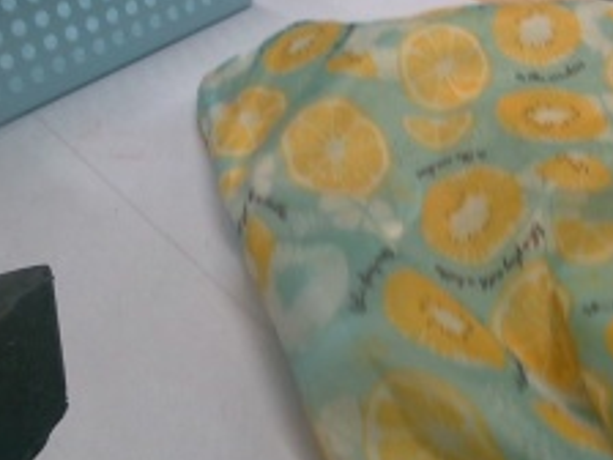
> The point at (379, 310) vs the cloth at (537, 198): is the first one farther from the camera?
no
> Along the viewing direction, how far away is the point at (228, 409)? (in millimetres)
Roughly 227 mm.
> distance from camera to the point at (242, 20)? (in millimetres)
Roughly 455 mm from the viewpoint.
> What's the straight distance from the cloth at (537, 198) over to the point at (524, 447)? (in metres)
About 0.111 m apart.
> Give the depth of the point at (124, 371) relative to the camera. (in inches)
Maybe 9.6 in.
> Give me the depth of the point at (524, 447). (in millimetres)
Depth: 167 mm.
